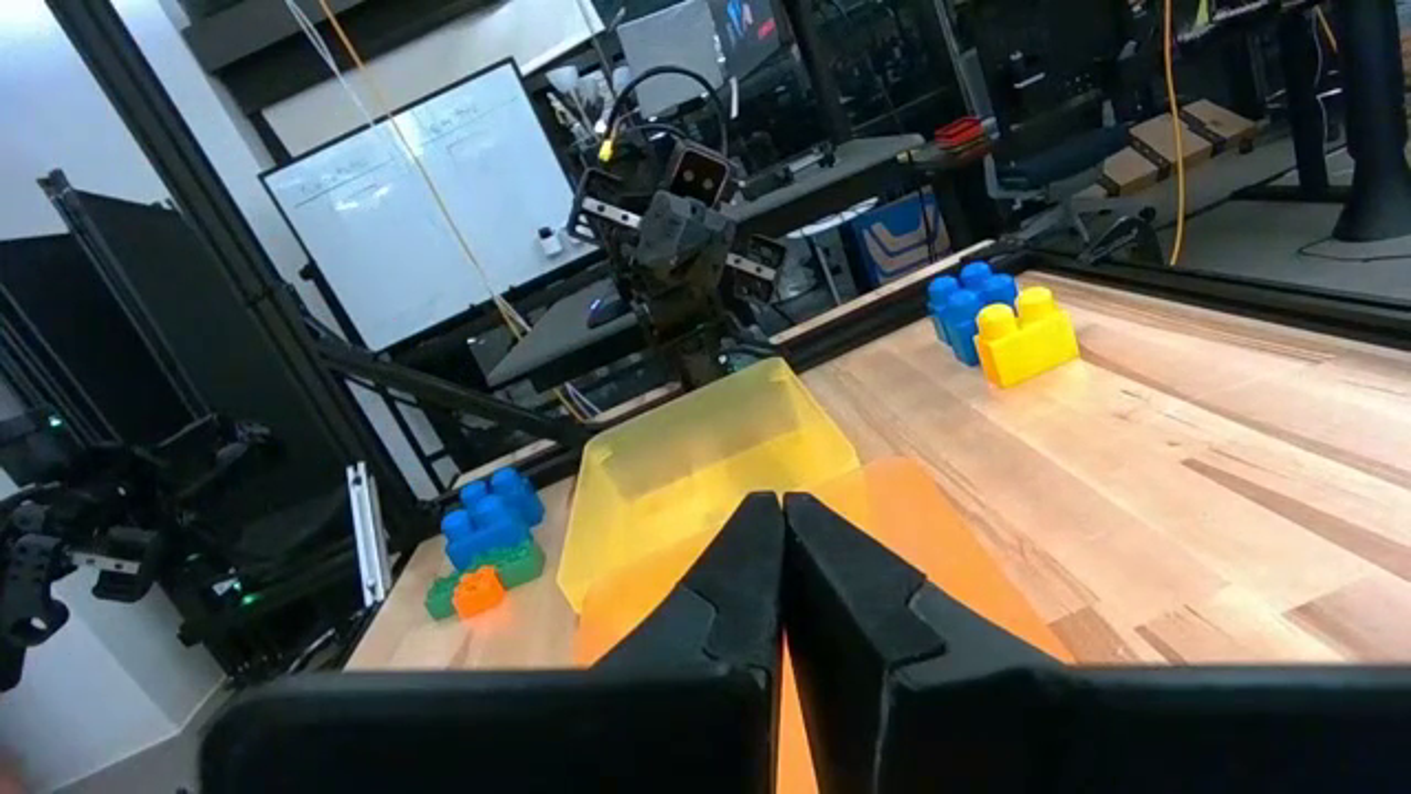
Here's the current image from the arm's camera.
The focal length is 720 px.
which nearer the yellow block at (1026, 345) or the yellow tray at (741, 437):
The yellow block
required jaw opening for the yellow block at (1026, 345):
69 mm
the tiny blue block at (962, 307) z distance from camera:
609 mm
